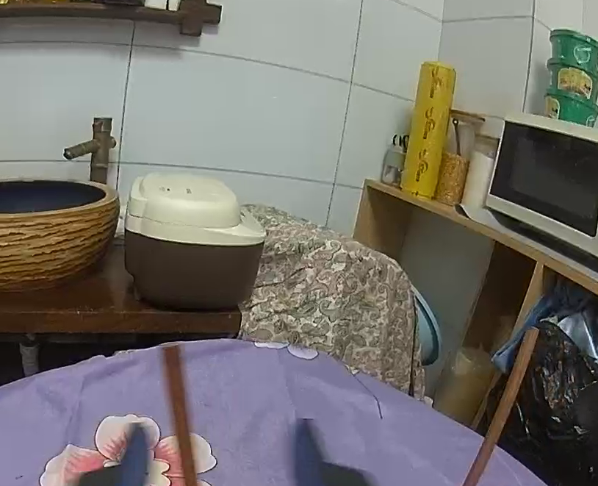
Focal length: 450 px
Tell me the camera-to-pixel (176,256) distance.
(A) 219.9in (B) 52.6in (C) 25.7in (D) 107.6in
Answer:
C
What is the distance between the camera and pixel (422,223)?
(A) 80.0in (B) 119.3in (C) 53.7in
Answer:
C
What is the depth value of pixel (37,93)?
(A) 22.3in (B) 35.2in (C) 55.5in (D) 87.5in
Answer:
B
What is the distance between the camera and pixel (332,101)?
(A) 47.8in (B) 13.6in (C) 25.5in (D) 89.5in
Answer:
A
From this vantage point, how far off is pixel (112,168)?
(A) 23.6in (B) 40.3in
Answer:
B
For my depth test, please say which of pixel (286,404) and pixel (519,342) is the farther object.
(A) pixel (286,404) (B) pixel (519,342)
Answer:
B
